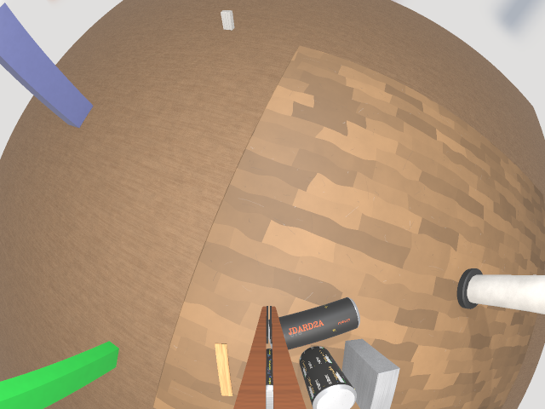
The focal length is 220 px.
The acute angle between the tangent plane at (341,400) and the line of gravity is 90 deg.
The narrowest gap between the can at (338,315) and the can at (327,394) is 2 centimeters.
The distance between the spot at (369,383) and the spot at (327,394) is 7 centimeters.
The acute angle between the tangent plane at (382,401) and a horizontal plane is 0 deg.
